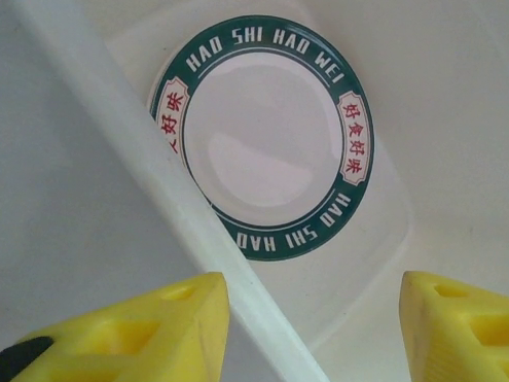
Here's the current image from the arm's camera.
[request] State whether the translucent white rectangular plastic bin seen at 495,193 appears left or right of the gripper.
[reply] Aligning the TCP with the translucent white rectangular plastic bin seen at 495,193 requires a shift to the right.
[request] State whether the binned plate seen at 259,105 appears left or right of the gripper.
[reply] Aligning the TCP with the binned plate seen at 259,105 requires a shift to the left.
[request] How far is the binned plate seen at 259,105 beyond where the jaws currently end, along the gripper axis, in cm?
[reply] Counting only the direction the gripper points, the binned plate seen at 259,105 is ahead of the jaw tips by 21.7 cm.
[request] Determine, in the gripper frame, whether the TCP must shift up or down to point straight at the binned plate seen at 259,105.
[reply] In the end effector's frame, the vertical direction toward the binned plate seen at 259,105 is down.
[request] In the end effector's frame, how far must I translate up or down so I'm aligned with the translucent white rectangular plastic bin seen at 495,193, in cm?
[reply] The gripper's vertical error to the translucent white rectangular plastic bin seen at 495,193, expressed in its own frame, is 9.5 cm down.
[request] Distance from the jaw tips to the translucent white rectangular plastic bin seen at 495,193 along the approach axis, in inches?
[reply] The forward distance from the fingertips along the gripper's pointing direction to the translucent white rectangular plastic bin seen at 495,193 is 7.5 in.
